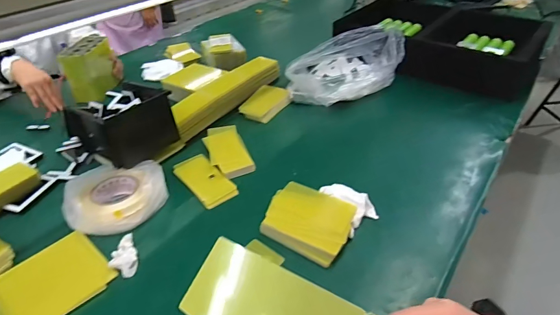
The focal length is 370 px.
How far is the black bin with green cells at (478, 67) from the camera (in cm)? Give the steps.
Edges: (407, 40), (538, 71)
Physical size ≈ 38.0 cm
Size in the image = √((538 − 407)² + (71 − 40)²) = 135 px
Distance = focal length × physical size ÷ size in the image = 370 × 38.0 ÷ 135 = 104.1 cm
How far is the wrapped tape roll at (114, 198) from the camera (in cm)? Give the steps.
Edges: (61, 206), (168, 195)
Physical size ≈ 20.5 cm
Size in the image = √((168 − 61)² + (206 − 195)²) = 108 px
Distance = focal length × physical size ÷ size in the image = 370 × 20.5 ÷ 108 = 70.2 cm
